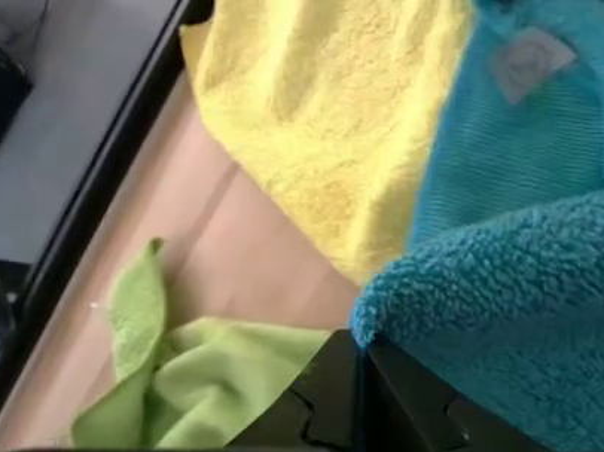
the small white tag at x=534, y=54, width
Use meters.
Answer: ~0.03 m
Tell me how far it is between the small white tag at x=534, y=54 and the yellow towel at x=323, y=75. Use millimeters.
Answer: ~133 mm
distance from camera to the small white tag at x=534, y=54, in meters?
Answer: ~0.19 m
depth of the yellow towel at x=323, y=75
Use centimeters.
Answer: ~29 cm
